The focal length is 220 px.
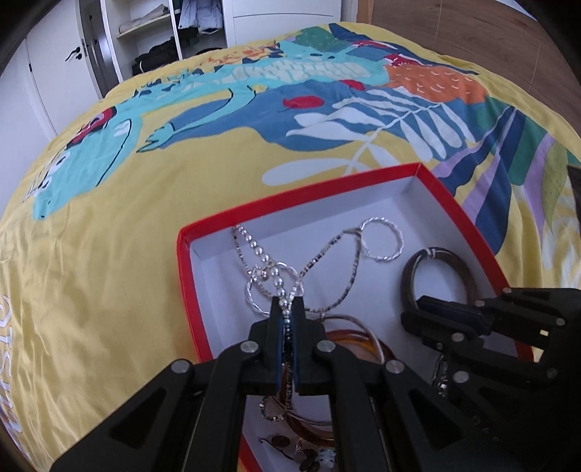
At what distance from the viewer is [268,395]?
0.07 metres

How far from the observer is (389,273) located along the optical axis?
5.96 inches

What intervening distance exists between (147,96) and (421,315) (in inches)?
26.77

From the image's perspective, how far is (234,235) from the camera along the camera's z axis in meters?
0.15

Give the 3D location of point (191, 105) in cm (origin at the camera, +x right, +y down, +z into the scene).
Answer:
(-16.9, -24.7, 31.2)

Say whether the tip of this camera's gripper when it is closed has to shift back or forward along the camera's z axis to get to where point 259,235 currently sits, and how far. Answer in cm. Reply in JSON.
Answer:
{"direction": "forward", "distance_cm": 3.0}

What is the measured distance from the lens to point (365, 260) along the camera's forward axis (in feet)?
0.52

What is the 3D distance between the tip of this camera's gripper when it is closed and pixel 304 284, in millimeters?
23

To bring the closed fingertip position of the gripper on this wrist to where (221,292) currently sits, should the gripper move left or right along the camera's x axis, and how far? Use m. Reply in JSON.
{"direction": "left", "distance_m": 0.045}

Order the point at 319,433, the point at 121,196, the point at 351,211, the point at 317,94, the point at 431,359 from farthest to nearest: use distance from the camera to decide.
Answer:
the point at 317,94 > the point at 121,196 > the point at 351,211 > the point at 431,359 > the point at 319,433

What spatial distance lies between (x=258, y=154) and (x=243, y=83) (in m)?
0.27

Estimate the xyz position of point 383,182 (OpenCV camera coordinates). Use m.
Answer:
(0.079, -0.051, 0.166)

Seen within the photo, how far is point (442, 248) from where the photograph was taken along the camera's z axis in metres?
0.15

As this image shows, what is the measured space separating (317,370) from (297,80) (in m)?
0.46

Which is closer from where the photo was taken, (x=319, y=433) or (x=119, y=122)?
(x=319, y=433)

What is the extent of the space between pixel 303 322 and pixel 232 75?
54.0cm

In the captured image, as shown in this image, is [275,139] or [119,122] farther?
[119,122]

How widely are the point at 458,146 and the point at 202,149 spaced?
34.6cm

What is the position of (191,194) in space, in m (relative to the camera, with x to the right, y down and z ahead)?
(-0.090, -0.047, 0.193)

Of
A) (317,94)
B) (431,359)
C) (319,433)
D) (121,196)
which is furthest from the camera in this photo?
(317,94)

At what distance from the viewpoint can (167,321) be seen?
135 mm

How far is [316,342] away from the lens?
84 millimetres

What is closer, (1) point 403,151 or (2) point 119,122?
(1) point 403,151

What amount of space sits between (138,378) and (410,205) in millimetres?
265

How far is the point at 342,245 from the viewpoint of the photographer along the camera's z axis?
16.4 centimetres

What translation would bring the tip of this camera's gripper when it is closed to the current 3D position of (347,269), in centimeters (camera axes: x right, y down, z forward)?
(4.3, -1.7, 2.4)

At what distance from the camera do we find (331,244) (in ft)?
0.54
